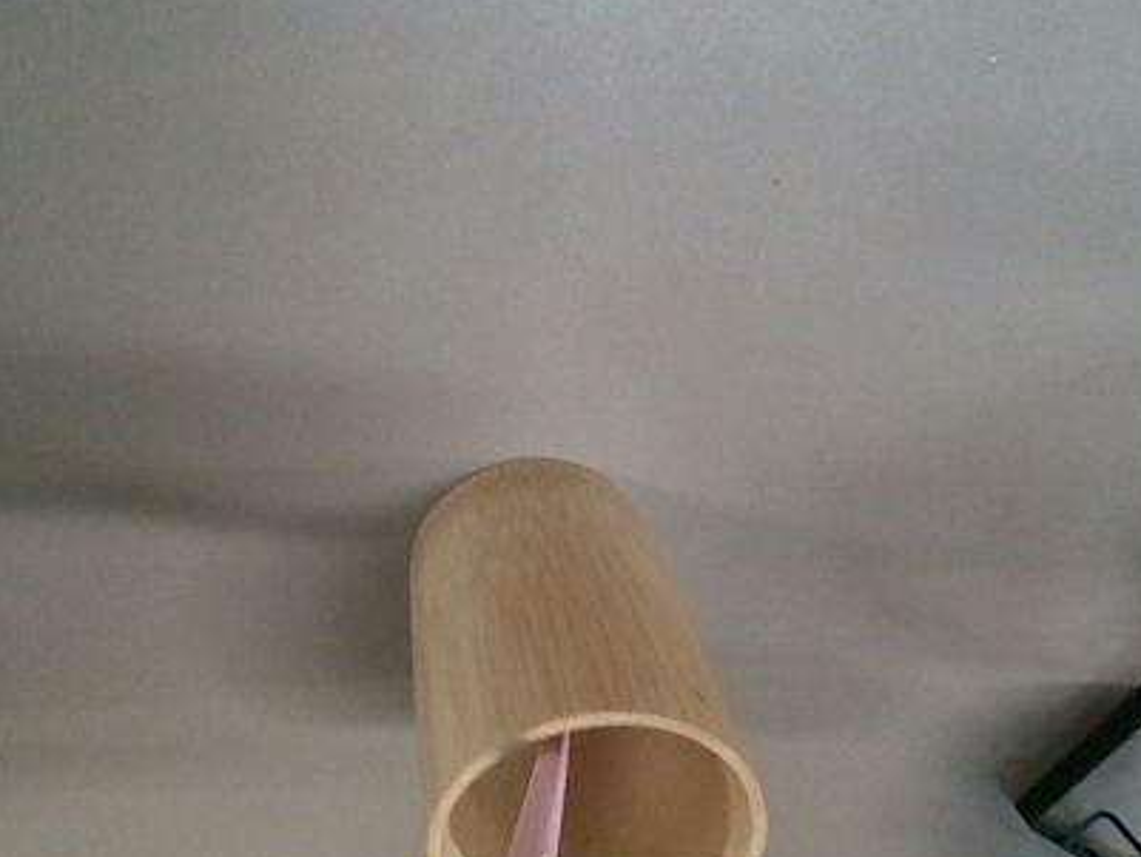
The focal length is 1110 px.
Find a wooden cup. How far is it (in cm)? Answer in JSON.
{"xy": [550, 630], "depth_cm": 26.1}
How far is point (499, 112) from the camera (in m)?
0.287
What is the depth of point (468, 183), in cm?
29.5
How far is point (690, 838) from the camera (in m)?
0.280
